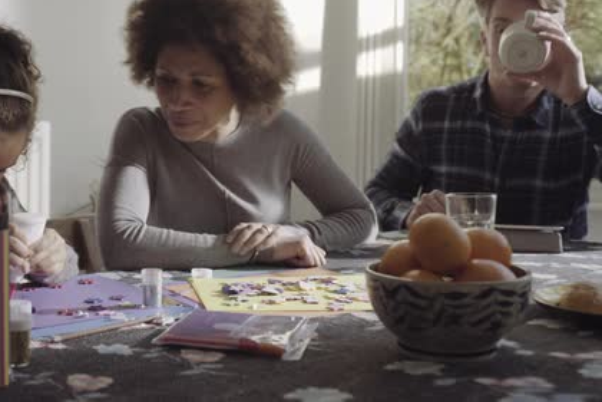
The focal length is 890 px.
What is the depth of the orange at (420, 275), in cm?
97.1
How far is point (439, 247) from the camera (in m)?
0.975
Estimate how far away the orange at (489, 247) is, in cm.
105.2
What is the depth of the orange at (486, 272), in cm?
96.3
